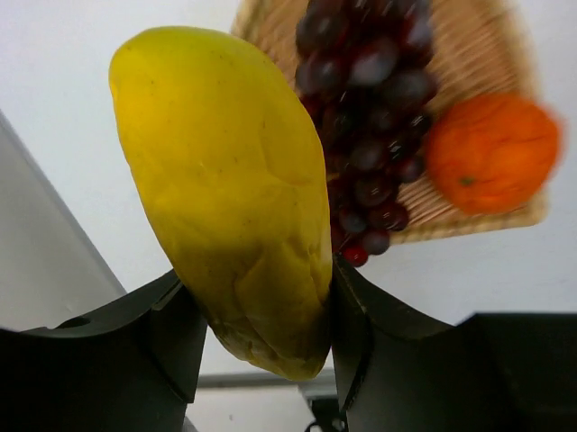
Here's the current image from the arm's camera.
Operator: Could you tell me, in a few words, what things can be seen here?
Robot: Yellow fruit, dark grapes, orange fruit, tan tray, black gripper
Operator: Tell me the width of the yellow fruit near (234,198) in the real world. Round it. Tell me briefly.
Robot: Just about 2 inches.
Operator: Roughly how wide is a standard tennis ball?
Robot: A standard tennis ball is about 6.7 centimetres across.
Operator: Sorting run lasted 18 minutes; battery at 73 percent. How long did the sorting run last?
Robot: The sorting run lasted 18 minutes.
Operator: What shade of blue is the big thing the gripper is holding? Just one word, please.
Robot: Yellow
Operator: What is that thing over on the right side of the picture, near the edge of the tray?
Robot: It is a round, orange-coloured fruit.
